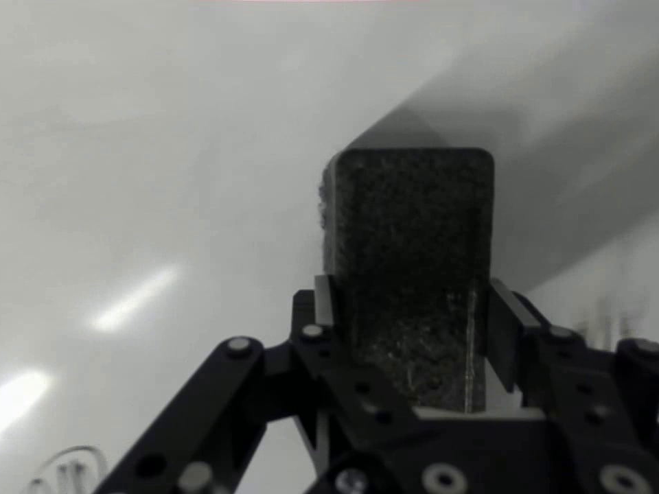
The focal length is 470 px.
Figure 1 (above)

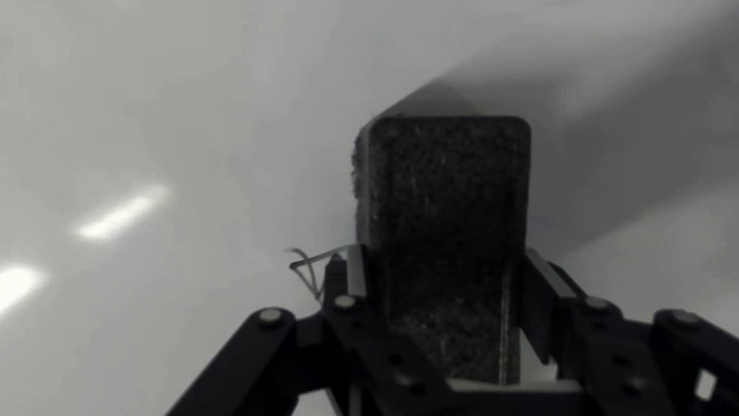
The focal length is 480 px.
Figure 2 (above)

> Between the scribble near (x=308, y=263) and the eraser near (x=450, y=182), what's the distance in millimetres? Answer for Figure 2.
~78 mm.
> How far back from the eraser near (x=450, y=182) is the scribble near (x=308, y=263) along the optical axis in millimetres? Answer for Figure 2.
~51 mm.
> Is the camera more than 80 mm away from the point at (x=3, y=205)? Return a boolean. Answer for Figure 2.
True
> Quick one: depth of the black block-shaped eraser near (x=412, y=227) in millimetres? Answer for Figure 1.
~147 mm.
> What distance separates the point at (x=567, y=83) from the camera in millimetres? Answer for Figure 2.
~188 mm.
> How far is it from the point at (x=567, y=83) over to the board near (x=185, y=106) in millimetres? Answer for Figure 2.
~148 mm.
